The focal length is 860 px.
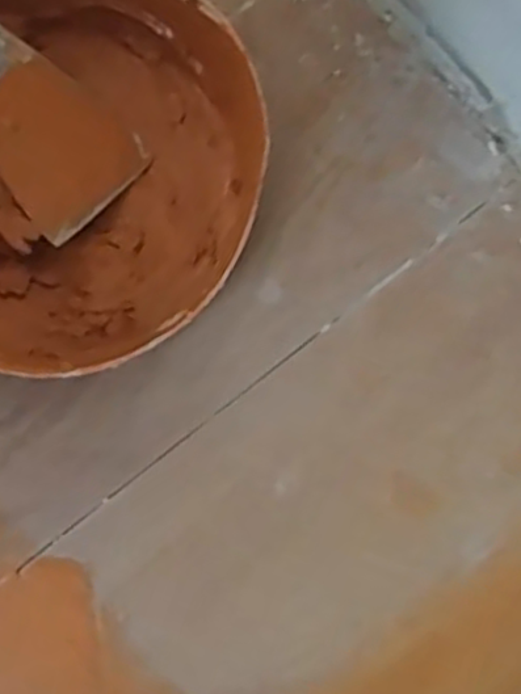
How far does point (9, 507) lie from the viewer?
0.379 metres

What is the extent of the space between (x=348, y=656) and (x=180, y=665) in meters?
0.074

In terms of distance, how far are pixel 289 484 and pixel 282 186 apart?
0.141 meters

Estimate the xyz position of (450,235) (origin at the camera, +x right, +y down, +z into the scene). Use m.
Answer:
(0.090, -0.053, 0.417)

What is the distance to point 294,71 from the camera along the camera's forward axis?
42.5 cm

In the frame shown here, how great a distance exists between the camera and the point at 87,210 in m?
0.382

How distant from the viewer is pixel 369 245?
0.411 m

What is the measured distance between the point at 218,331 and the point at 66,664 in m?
0.162

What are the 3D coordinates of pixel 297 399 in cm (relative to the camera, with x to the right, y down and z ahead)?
(1.6, 2.4, 39.9)

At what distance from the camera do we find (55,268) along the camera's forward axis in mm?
391

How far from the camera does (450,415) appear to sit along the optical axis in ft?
1.328

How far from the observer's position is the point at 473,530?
1.301ft

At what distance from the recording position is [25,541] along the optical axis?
0.377 metres

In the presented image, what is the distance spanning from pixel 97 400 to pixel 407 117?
0.664 ft

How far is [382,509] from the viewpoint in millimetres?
394

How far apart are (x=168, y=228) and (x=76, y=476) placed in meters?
0.122

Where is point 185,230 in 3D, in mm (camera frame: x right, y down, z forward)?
(-35, -55, 402)

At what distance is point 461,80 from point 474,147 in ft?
0.109
